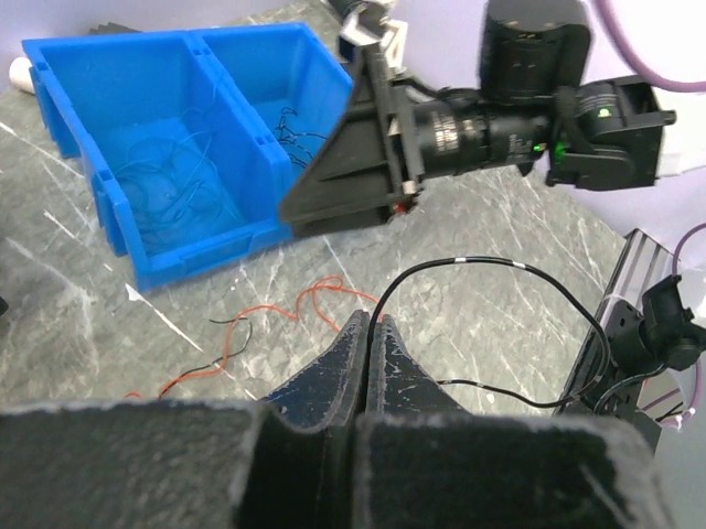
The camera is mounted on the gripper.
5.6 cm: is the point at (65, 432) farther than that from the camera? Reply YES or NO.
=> NO
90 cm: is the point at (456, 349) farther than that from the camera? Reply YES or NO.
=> NO
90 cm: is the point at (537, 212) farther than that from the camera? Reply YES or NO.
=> NO
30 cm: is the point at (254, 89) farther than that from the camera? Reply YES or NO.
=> YES
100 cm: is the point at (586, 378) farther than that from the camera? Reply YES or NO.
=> NO
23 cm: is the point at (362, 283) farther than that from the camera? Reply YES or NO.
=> YES
